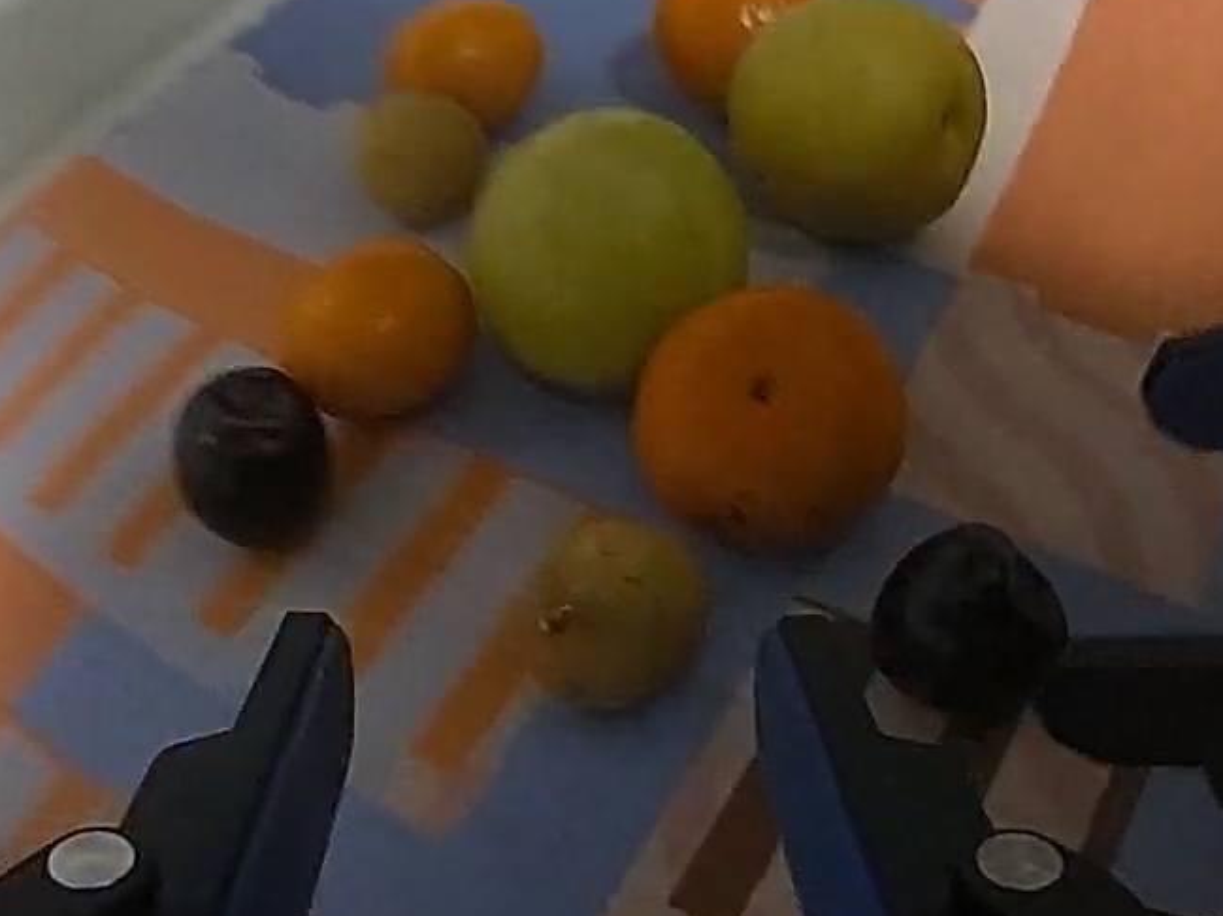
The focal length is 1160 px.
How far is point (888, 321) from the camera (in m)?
0.212
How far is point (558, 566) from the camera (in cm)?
16.4
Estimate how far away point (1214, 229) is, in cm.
21.6
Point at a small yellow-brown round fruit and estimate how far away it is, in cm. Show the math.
Location: (424, 153)
Edge pixels: (390, 215), (443, 96)
Apparent size = sqrt((443 - 390)^2 + (215 - 96)^2) = 130 px
Physical size: about 2.7 cm
Depth = focal length * physical size / apparent size = 1160 * 2.7 / 130 = 24.1 cm
